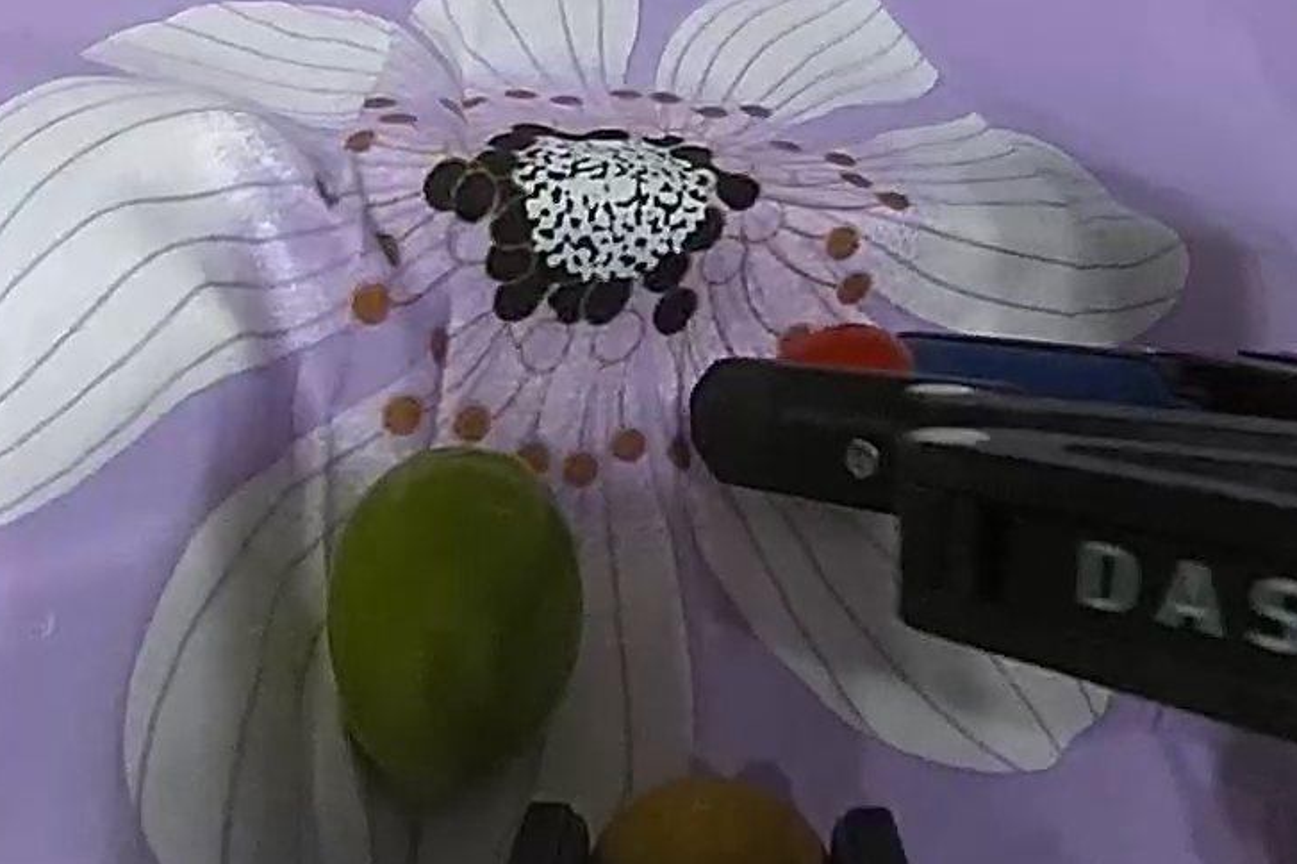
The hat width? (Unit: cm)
no hat visible
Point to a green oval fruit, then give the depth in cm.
column 454, row 639, 12.2 centimeters
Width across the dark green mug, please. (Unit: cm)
can't see any dark green mug
